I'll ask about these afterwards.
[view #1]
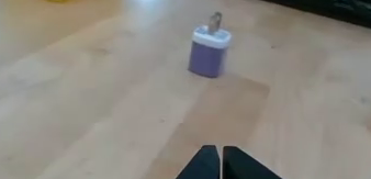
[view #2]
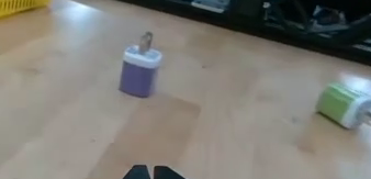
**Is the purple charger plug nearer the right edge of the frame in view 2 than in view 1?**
No.

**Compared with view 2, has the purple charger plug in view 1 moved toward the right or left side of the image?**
Right.

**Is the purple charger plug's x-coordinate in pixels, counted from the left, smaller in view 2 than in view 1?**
Yes.

